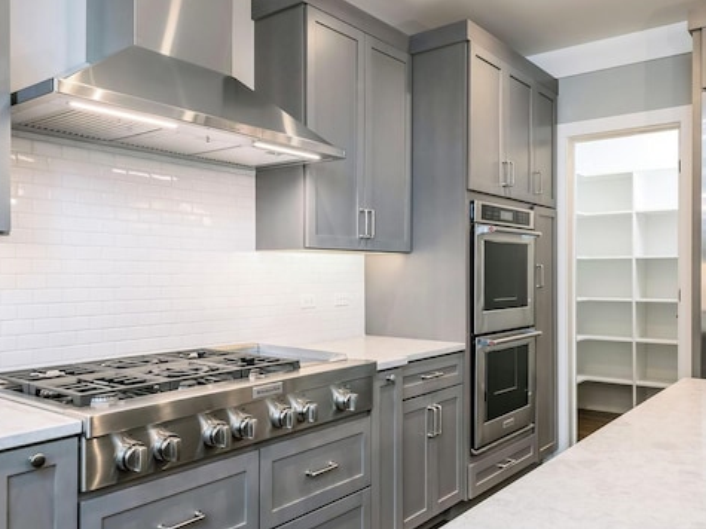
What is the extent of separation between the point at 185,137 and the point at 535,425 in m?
2.84

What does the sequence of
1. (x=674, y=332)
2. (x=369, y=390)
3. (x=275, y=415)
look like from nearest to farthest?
(x=275, y=415)
(x=369, y=390)
(x=674, y=332)

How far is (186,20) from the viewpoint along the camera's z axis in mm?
2352

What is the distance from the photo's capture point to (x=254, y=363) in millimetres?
2391

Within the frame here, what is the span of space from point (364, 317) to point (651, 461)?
251 cm

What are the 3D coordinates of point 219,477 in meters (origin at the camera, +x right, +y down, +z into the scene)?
(-0.42, 0.66, 1.95)

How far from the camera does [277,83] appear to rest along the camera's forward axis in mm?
2942

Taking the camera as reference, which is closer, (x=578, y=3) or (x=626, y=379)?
(x=578, y=3)

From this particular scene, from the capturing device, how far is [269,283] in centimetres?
313

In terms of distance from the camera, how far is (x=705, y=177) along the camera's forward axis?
10.5ft

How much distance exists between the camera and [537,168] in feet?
13.3

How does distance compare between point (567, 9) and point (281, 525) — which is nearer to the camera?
point (281, 525)

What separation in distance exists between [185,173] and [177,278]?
18.0 inches

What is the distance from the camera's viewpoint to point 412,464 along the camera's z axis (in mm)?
2917

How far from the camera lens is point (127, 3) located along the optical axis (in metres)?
2.18

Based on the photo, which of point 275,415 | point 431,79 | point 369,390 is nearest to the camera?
point 275,415

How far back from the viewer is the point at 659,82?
394cm

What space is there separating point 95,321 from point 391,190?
163 cm

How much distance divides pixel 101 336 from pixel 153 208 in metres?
0.56

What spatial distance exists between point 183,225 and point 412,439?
141 centimetres

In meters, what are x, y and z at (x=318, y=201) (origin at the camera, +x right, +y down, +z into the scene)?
(-0.16, -0.29, 2.88)

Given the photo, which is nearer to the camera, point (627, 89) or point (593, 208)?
point (627, 89)

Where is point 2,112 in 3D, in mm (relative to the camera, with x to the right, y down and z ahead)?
(-976, -423, 1766)
